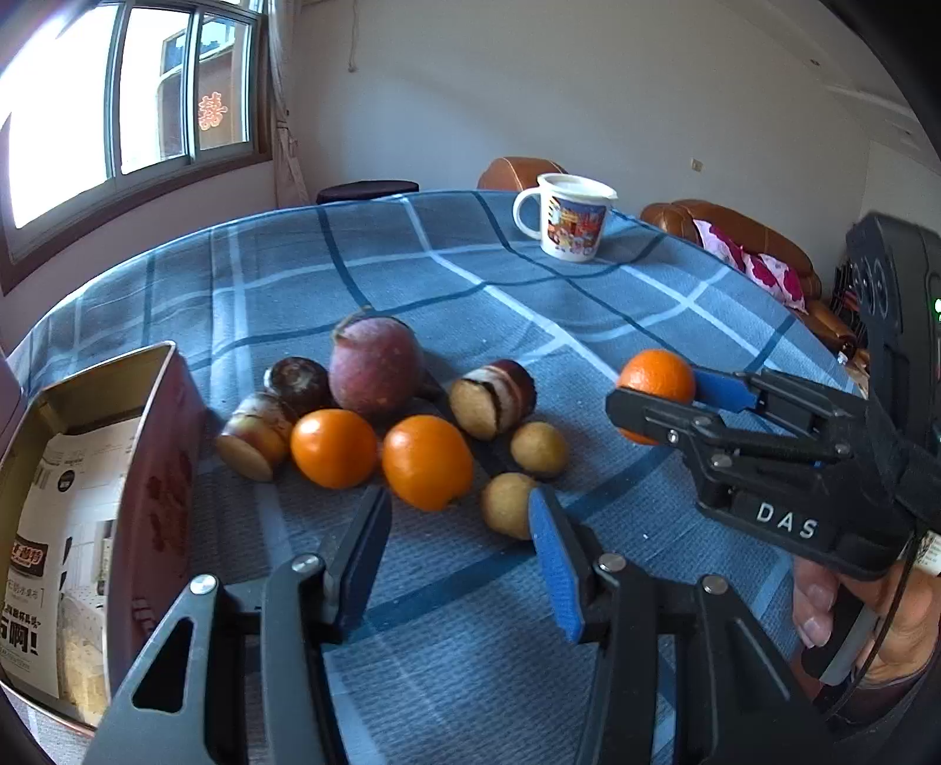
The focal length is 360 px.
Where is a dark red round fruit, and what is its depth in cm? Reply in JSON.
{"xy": [376, 373], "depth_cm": 15.6}
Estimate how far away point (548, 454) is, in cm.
15.2
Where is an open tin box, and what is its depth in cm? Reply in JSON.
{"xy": [159, 423], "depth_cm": 11.9}
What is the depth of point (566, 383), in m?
0.212
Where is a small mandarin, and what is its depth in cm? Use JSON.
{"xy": [426, 462], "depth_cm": 13.4}
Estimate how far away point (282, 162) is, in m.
1.660
